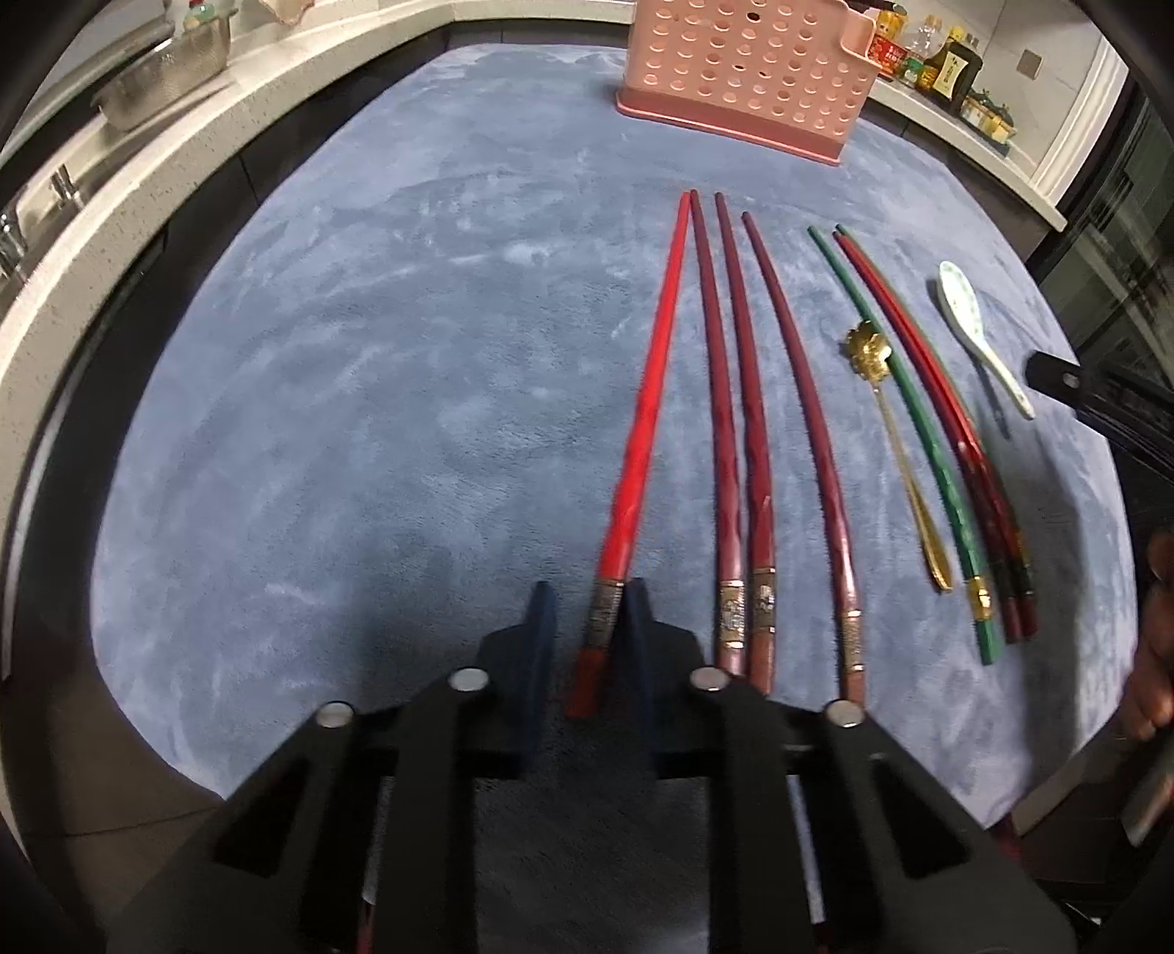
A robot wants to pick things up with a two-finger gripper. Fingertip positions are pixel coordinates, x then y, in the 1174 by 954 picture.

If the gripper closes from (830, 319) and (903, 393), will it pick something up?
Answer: Yes

